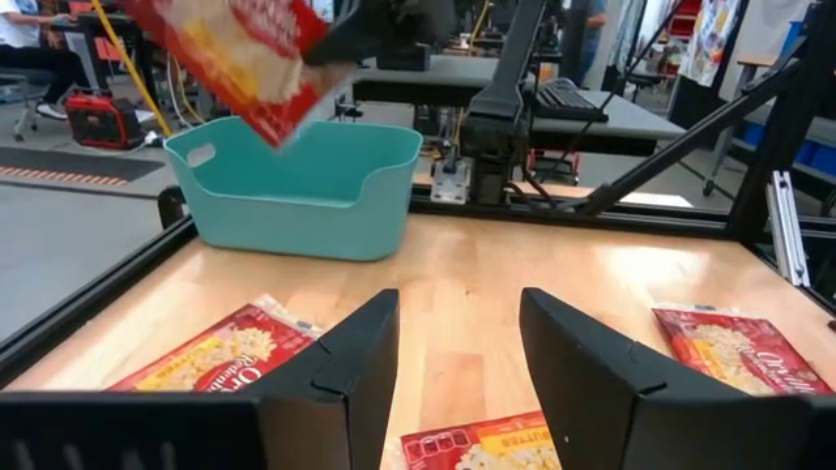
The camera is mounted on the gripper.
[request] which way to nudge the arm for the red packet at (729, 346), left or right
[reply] Right.
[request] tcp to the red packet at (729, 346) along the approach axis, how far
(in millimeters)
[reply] 217 mm.
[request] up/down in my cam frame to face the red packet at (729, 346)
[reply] Down.
